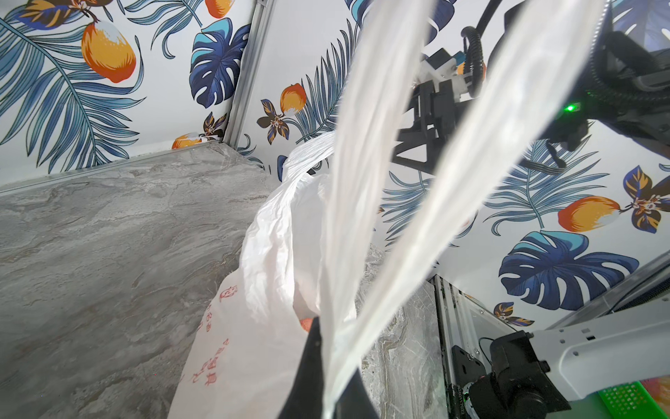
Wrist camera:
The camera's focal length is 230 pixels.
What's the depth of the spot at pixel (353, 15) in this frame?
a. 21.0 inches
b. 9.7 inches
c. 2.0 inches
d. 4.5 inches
a. 21.0 inches
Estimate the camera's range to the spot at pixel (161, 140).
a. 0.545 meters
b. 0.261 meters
a. 0.545 meters
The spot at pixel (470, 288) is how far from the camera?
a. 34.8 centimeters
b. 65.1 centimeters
b. 65.1 centimeters
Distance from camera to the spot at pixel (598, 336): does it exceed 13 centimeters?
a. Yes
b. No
a. Yes
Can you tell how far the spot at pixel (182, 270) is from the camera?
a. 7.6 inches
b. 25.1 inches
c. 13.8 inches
c. 13.8 inches
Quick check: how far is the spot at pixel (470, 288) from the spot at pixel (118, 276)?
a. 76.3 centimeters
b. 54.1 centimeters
a. 76.3 centimeters
